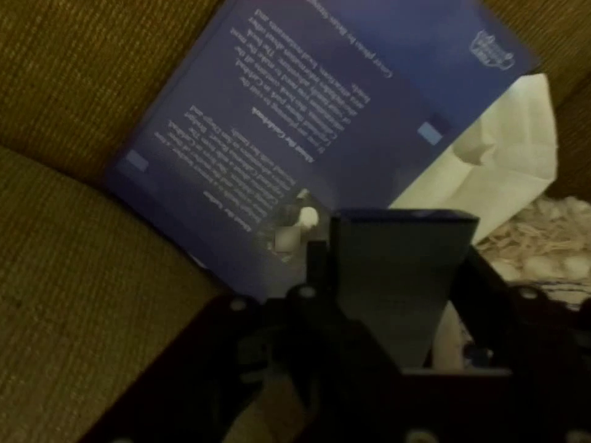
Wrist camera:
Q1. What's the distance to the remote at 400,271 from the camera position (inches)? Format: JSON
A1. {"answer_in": 5.8}

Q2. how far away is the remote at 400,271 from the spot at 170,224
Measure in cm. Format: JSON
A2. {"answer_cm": 19.3}

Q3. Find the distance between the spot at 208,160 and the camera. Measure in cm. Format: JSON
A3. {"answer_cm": 28.4}

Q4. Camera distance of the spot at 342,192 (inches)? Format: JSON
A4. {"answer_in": 11.2}

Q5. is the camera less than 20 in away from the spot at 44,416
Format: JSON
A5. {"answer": true}

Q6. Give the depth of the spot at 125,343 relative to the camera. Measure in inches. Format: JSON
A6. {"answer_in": 9.1}

